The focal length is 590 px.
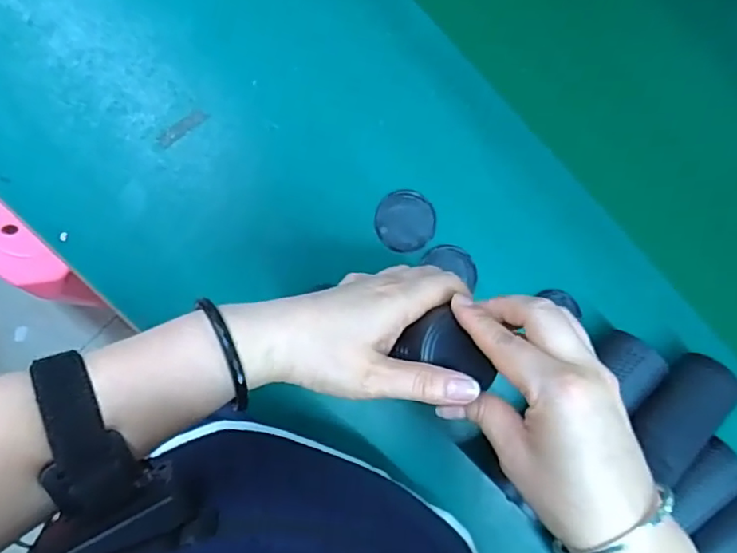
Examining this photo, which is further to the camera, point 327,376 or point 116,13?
point 116,13

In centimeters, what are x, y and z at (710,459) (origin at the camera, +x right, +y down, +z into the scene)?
(27.6, 14.7, 47.9)

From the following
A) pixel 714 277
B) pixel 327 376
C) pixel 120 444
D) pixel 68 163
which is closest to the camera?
pixel 120 444

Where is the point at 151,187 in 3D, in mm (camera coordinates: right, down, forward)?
(-171, -70, 460)

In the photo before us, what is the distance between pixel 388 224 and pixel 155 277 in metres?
0.193

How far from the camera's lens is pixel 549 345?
288mm

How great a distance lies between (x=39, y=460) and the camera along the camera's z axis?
0.245 metres

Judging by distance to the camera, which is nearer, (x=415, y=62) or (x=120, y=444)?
(x=120, y=444)

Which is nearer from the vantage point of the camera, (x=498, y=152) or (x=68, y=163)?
(x=68, y=163)

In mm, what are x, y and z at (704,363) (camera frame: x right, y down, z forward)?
(284, 73, 500)

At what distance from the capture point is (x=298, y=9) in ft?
1.541

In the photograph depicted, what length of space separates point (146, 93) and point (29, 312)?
0.880 meters

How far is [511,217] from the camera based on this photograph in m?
0.503

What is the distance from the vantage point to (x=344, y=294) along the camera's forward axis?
320 millimetres

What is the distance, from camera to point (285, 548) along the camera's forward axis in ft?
0.915

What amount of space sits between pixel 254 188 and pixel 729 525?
48.0 centimetres

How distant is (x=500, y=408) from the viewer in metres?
0.302

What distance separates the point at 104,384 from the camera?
0.262 m

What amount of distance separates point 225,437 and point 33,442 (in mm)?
166

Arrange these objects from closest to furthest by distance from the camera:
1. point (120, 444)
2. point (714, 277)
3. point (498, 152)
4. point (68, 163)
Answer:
point (120, 444), point (68, 163), point (498, 152), point (714, 277)

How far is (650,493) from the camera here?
272mm

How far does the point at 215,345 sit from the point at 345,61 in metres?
0.288

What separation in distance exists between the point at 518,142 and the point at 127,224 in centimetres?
32.8
